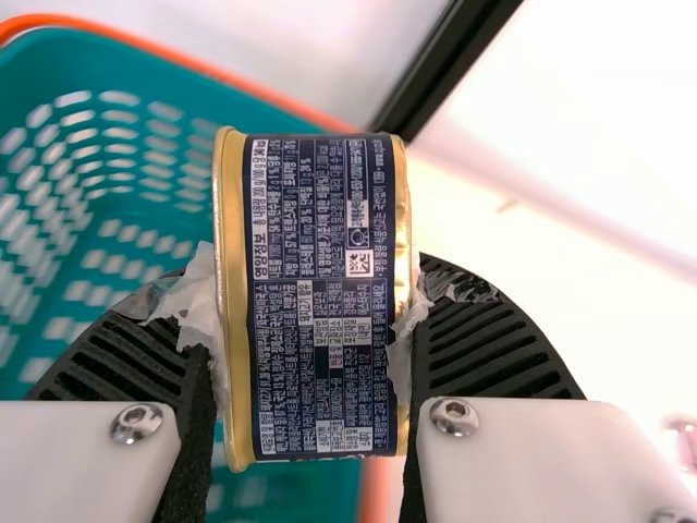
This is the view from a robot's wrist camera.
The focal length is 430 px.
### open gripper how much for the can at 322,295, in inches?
I'd estimate 1.8in.

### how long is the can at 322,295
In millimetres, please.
Looks like 79mm.

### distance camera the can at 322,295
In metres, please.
That's 0.100m.

